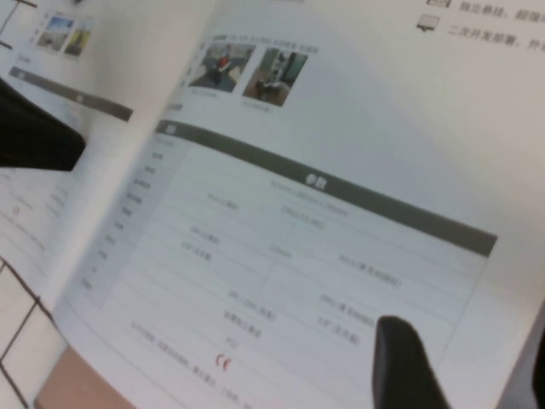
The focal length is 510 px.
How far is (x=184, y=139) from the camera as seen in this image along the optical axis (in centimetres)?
26.2

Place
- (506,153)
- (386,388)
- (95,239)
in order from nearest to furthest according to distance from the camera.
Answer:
1. (386,388)
2. (506,153)
3. (95,239)

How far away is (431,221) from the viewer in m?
0.19

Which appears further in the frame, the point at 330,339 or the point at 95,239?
the point at 95,239

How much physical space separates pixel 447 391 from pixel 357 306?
4.2cm

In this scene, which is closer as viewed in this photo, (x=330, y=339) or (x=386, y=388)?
(x=386, y=388)

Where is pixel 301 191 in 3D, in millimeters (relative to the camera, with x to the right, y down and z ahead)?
(13, -10, 220)

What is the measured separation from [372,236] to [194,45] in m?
0.15

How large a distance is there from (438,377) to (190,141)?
0.16m

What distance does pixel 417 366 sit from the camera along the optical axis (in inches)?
3.65

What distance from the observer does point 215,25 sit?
280mm

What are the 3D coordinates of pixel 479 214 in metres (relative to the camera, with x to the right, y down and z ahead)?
(0.073, -0.001, 0.182)

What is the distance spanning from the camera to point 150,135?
0.28 meters

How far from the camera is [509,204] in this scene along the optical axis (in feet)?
0.59

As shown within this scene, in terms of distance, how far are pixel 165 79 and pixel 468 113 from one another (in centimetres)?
16.4

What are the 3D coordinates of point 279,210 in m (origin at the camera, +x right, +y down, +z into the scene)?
(0.004, -0.002, 0.223)

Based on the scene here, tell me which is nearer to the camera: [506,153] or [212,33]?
[506,153]

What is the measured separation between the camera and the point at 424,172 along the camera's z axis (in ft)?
0.64

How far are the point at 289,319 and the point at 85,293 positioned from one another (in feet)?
0.38

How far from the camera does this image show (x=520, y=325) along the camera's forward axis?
0.547ft

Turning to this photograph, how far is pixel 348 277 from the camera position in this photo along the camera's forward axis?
20.0 centimetres

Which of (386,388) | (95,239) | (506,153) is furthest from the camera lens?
(95,239)

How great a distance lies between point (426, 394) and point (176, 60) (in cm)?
24.3
